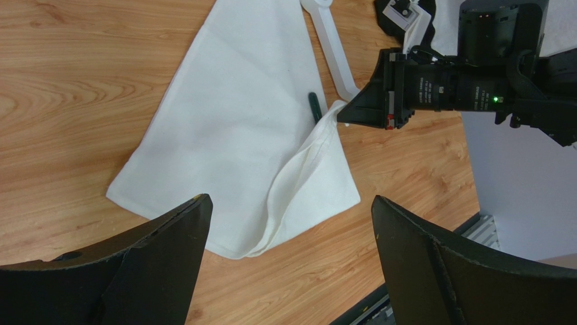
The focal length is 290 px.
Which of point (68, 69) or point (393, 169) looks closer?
point (68, 69)

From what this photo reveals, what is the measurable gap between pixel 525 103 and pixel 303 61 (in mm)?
299

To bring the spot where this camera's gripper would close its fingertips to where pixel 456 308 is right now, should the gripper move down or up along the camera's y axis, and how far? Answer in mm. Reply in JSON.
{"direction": "down", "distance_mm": 17}

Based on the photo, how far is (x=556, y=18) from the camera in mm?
508

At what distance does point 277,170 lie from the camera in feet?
1.39

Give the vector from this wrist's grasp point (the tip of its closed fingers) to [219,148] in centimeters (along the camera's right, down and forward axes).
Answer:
(-9.2, -4.0, 22.5)

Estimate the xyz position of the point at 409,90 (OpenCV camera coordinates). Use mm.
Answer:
(144, -92, 358)

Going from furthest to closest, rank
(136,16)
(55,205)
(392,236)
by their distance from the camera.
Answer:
(136,16) > (55,205) > (392,236)

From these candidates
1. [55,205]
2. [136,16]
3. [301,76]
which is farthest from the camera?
[301,76]

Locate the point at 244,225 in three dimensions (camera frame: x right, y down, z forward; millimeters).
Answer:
(-64, 79, 385)

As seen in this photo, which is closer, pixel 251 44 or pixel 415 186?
pixel 251 44

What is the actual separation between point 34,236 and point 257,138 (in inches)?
10.13

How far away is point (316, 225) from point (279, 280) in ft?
0.32

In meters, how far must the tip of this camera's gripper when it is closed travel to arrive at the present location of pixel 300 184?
0.29

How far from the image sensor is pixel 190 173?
350mm

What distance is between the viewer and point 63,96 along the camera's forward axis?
0.29m

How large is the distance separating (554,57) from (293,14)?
0.34m

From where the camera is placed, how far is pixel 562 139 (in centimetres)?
28.9

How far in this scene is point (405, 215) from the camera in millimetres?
111

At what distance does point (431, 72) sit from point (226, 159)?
27.1cm

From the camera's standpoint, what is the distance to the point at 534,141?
0.68m

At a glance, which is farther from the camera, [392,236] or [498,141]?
[498,141]

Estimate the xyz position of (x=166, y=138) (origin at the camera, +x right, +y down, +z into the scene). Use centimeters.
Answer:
(-14.6, -3.1, 33.7)

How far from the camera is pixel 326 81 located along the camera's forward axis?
1.622 feet

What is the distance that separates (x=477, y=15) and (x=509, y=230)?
0.75m

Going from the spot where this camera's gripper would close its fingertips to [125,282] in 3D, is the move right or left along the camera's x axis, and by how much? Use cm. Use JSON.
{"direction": "left", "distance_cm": 4.2}

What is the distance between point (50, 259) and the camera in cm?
27.0
